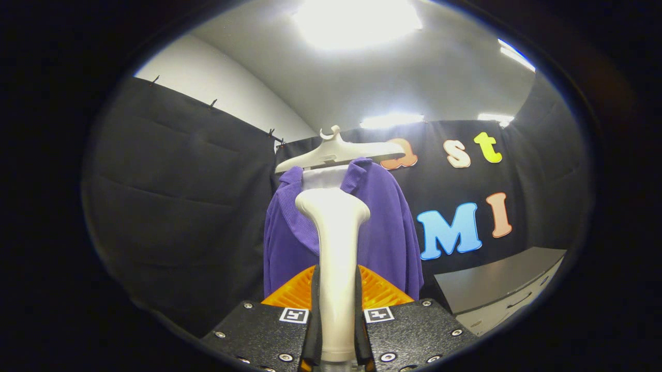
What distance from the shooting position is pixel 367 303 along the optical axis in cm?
7.5

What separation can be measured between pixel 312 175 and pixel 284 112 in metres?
2.33

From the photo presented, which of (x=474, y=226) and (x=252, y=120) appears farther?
(x=252, y=120)

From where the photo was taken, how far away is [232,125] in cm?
87.7

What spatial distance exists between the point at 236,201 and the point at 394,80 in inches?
95.68

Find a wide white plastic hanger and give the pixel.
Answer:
(339, 151)

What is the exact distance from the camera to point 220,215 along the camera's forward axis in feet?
2.30

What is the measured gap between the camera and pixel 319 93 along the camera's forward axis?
2102 millimetres

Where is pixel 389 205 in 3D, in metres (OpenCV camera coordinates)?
(0.108, 0.030, 0.337)

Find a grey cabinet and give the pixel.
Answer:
(496, 289)

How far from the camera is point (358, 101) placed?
7.526ft

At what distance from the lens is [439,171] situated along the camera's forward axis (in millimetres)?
862

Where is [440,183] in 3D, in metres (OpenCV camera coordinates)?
(0.592, -0.058, 0.838)

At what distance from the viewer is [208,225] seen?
62.5 centimetres

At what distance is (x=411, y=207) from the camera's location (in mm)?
856

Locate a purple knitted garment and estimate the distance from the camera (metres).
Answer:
(385, 232), 0.322 metres

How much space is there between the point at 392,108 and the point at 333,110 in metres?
1.00

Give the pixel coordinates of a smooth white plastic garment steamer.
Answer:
(336, 248)

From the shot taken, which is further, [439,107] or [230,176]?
[439,107]

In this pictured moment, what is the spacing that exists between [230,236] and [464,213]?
1252 millimetres
